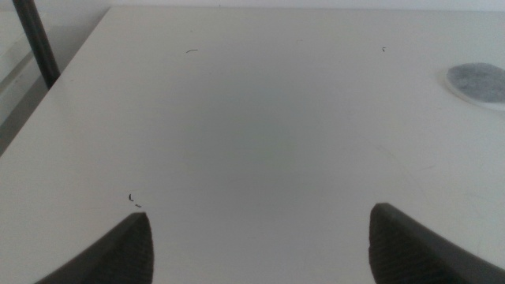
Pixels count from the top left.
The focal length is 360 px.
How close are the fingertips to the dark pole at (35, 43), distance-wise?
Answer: 37.7 cm
